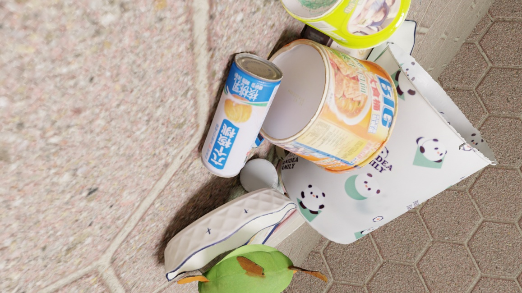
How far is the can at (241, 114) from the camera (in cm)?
45.7
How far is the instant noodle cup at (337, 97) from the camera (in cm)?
49.4
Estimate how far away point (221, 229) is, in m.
0.572
